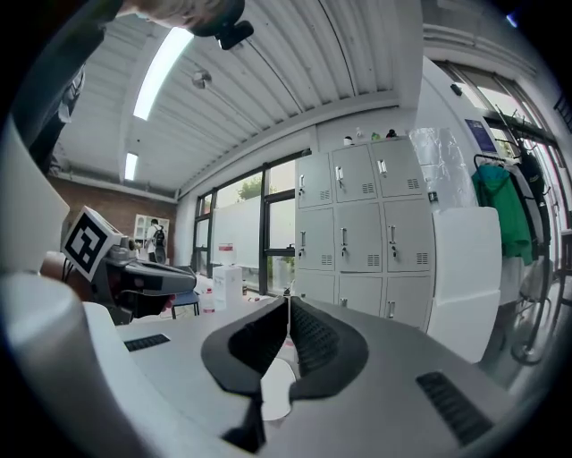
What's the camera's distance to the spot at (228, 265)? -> 176cm
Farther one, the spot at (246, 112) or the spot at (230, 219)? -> The spot at (230, 219)
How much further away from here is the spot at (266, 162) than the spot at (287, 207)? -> 34cm
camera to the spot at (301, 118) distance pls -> 163cm
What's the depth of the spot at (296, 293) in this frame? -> 98cm
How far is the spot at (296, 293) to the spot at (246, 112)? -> 246cm
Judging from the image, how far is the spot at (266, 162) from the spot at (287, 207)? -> 108cm
